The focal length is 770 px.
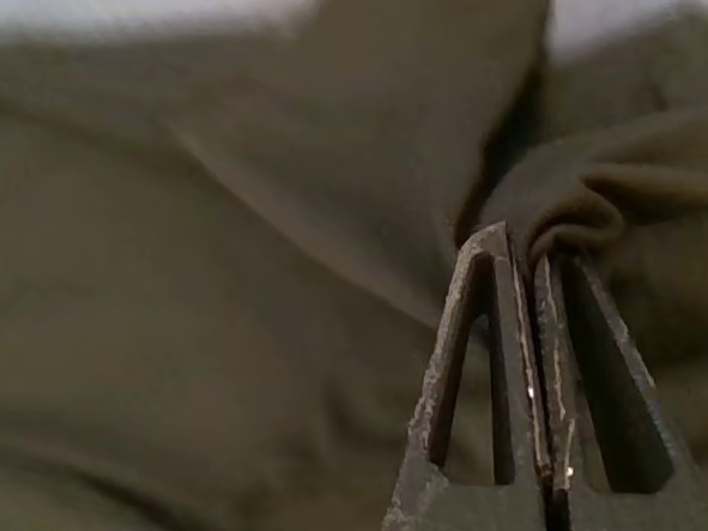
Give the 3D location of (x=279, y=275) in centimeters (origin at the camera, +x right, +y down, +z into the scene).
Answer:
(-2.5, 0.4, 27.8)

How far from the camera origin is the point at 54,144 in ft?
1.045

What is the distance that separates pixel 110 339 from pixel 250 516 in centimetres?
8.3

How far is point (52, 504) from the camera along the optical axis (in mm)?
271

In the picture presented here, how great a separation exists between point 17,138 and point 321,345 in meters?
0.155

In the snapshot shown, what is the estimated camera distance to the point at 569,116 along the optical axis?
0.249m

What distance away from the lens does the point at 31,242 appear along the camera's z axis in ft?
1.019

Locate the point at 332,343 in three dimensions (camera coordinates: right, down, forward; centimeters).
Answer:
(-0.6, 2.7, 26.6)

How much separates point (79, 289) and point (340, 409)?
0.364 feet

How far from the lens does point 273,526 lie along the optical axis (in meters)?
0.253

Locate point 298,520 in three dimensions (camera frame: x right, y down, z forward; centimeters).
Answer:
(-1.7, 8.2, 25.1)

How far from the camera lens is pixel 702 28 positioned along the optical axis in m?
0.250

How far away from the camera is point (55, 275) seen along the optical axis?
0.994ft

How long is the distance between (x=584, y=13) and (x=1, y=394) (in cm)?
24.9

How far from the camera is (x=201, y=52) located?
316 millimetres

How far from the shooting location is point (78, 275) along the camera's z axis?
0.300 metres

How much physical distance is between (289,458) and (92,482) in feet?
0.229
